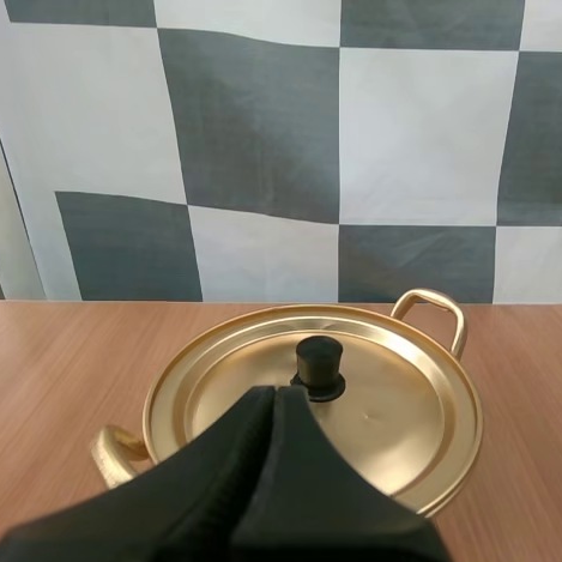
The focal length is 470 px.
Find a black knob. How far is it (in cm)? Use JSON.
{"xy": [318, 352], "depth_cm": 23.4}
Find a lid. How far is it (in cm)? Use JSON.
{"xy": [400, 418], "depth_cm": 23.3}
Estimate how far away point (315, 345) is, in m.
0.24
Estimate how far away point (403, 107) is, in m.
0.42
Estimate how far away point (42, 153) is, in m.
0.48
